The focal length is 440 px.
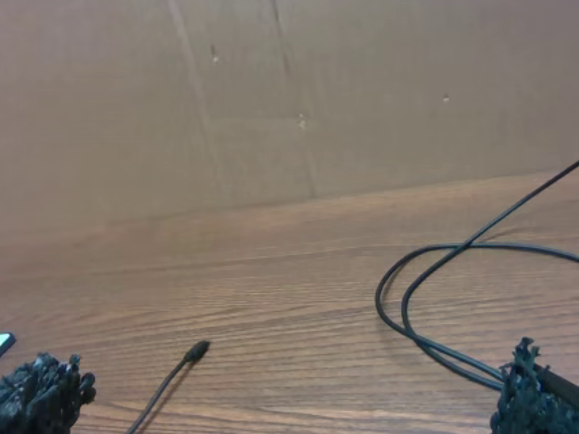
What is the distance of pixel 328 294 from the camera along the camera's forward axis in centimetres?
43.4

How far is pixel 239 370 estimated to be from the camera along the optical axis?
369 millimetres

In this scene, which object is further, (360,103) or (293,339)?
(360,103)

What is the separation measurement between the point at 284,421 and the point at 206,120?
0.461 m

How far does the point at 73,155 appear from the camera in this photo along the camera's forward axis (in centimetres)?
73.8

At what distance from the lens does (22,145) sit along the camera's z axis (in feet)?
2.483

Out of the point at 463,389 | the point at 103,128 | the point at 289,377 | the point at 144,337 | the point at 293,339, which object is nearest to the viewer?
the point at 463,389

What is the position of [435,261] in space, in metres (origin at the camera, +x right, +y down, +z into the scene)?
(0.148, 0.045, 0.443)

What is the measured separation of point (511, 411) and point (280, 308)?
352 millimetres

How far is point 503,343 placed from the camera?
328 mm

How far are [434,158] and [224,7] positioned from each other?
0.342 m

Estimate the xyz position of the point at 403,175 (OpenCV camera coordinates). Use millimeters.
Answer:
(159, -58, 615)

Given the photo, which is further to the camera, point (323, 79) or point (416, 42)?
point (323, 79)

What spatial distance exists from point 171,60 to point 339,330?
0.454 metres

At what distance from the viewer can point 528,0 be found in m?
0.490

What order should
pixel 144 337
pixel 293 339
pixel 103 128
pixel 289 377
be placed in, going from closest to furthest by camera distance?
pixel 289 377 → pixel 293 339 → pixel 144 337 → pixel 103 128

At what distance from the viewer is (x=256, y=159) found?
65.9 cm

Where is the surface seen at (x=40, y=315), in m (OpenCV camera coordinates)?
(-0.305, 0.120, 0.537)

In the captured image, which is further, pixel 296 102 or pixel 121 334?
pixel 296 102

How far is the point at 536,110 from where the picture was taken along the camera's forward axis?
1.761ft

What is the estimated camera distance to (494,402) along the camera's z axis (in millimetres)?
285

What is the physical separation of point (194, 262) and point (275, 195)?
17.5 centimetres

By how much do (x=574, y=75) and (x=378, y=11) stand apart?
241 millimetres
